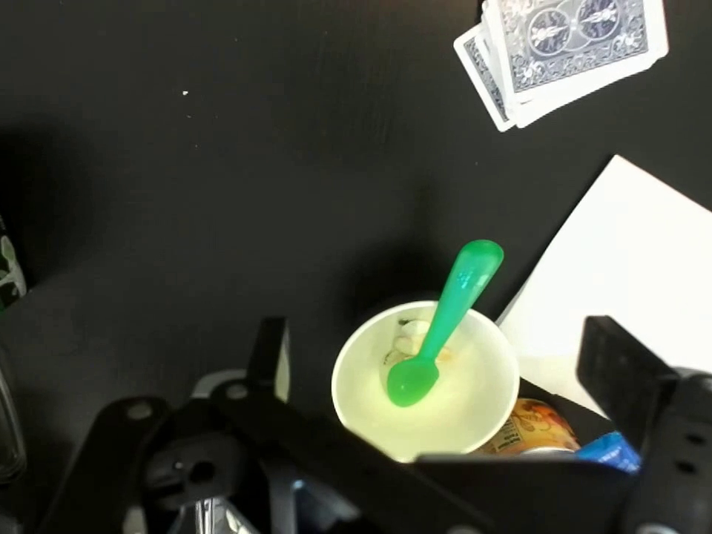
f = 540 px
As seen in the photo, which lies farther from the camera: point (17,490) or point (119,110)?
point (17,490)
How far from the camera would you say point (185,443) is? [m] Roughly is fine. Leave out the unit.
0.11
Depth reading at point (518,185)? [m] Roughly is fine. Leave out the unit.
0.36
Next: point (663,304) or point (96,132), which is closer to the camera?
point (96,132)
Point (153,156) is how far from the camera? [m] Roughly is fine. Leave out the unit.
0.35
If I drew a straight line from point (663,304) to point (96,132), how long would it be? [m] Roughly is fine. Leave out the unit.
0.40
